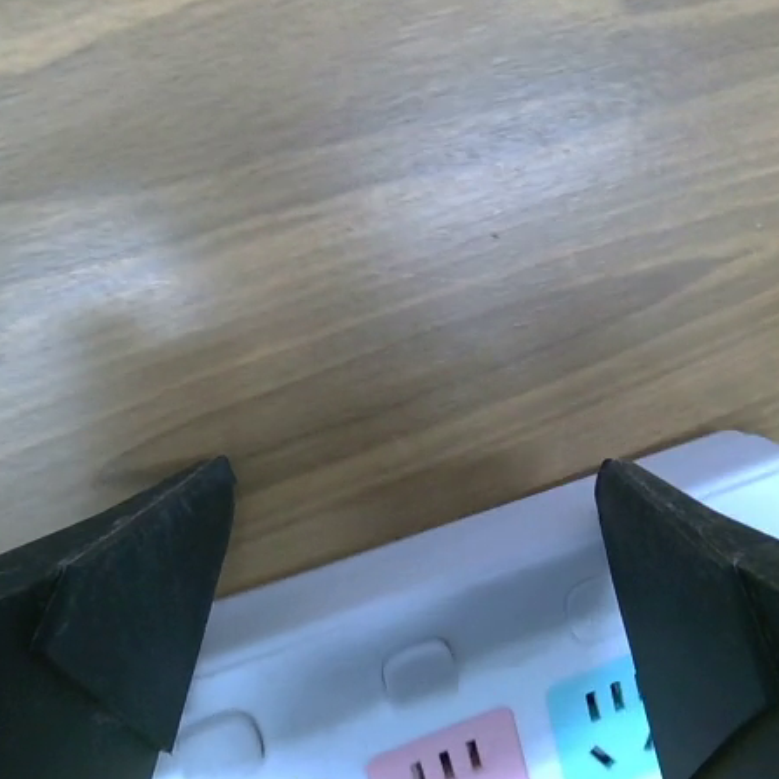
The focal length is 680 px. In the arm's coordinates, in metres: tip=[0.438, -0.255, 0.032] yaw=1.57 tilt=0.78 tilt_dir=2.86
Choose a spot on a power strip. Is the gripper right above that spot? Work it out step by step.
Power strip: at (443, 668)
Spot straight below the gripper: (402, 458)
Offset right in the picture ≈ 0.002 m
Offset up in the picture ≈ -0.040 m
Picture right, in the arm's axes = (cos(yaw), sin(yaw)) = (cos(1.57), sin(1.57)) = (0.001, 1.000)
Picture up, in the arm's axes = (-sin(yaw), cos(yaw)) = (-1.000, 0.001)
Move = offset right * picture right + offset up * picture up = 0.002 * (0.001, 1.000) + (-0.040) * (-1.000, 0.001) = (0.040, 0.002) m
Goal = tip + move = (0.438, -0.255) + (0.040, 0.002) = (0.478, -0.253) m
Distance to move = sqrt(0.040^2 + 0.002^2) = 0.040 m
Lined up (within 0.02 m)? 0.040 >= 0.02, so no
